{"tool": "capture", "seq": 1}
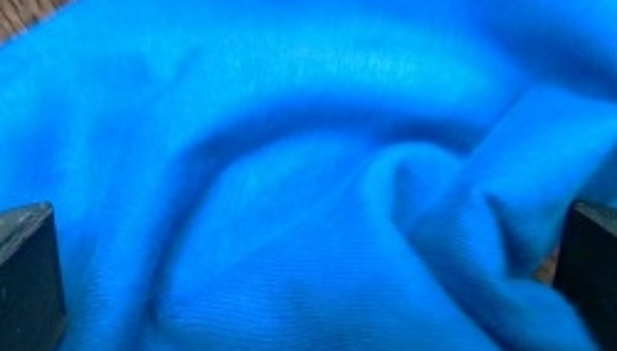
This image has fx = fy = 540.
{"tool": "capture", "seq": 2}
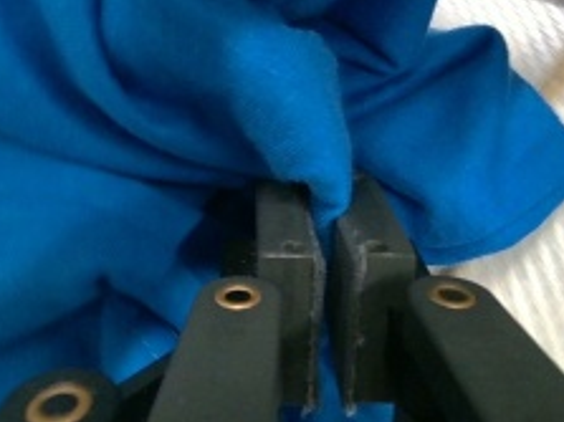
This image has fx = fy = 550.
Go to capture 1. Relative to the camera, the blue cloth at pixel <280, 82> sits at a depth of 10.7 centimeters.
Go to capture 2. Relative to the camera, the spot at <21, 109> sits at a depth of 10.2 centimeters.
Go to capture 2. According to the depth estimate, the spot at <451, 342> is 6.4 centimeters from the camera.
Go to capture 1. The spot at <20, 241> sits 7.9 centimeters from the camera.
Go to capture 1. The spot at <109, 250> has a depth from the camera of 10.4 centimeters.
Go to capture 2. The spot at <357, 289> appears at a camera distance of 7.9 centimeters.
